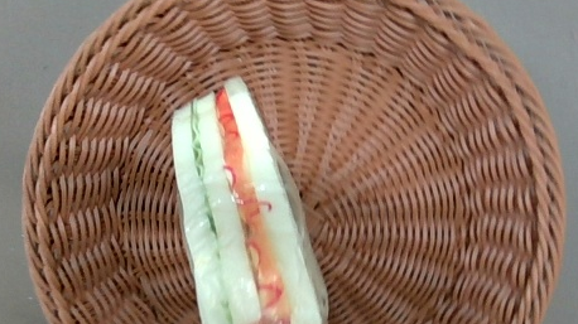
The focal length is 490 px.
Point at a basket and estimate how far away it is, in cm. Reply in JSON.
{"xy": [408, 122], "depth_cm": 28.9}
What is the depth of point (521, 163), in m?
0.257
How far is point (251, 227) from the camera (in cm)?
21.7
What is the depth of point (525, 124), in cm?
24.4
